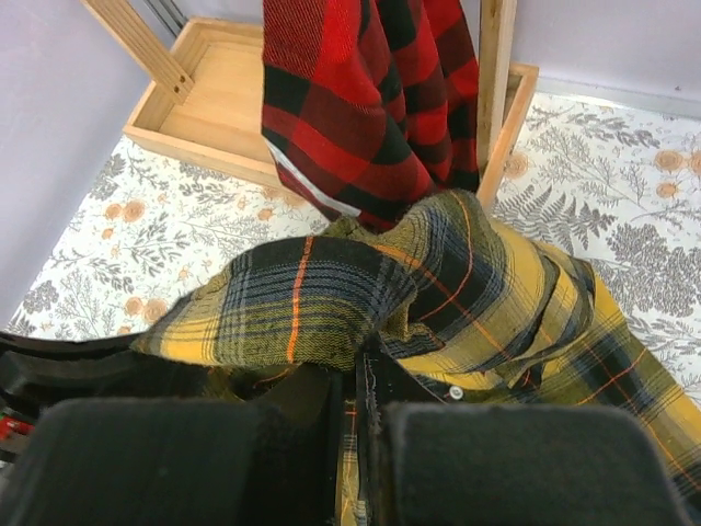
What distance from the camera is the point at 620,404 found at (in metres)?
0.403

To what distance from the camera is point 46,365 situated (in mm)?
181

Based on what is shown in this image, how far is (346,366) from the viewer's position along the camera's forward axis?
0.099 meters

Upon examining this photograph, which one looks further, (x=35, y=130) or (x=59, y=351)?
(x=35, y=130)

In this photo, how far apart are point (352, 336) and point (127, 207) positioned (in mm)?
690

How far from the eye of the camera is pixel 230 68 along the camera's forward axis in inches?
28.29

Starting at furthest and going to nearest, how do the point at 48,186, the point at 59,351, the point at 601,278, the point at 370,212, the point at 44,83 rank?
the point at 48,186, the point at 44,83, the point at 601,278, the point at 370,212, the point at 59,351

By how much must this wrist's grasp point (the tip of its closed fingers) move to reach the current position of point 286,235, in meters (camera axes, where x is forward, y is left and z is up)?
(0.446, 0.093, 0.064)

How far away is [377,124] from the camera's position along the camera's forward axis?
17.6 cm

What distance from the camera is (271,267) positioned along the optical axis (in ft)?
0.397

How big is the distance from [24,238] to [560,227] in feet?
2.682

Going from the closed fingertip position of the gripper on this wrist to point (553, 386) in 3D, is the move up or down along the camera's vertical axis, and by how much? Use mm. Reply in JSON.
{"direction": "down", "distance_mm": 99}

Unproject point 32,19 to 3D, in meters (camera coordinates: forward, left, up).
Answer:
(0.621, 0.471, 0.364)

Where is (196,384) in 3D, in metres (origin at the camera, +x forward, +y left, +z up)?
(0.255, 0.094, -0.069)

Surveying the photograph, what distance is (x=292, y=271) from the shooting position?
11.7 centimetres

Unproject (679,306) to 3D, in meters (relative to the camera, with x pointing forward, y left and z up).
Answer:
(0.450, -0.345, -0.041)

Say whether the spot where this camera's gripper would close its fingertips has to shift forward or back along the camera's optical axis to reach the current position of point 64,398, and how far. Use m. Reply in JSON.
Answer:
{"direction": "forward", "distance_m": 0.029}

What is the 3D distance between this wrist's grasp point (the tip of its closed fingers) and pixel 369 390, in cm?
6.6

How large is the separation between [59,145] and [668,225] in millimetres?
891

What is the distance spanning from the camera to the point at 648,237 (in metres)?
0.479

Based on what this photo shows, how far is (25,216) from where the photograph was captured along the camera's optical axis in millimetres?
695

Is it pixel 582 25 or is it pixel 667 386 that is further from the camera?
pixel 582 25

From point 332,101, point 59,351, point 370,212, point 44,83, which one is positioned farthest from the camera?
point 44,83

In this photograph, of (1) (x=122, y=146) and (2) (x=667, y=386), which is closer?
(2) (x=667, y=386)

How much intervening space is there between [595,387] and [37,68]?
2.834 feet

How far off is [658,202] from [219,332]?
54.2 centimetres

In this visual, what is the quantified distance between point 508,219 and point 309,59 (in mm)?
432
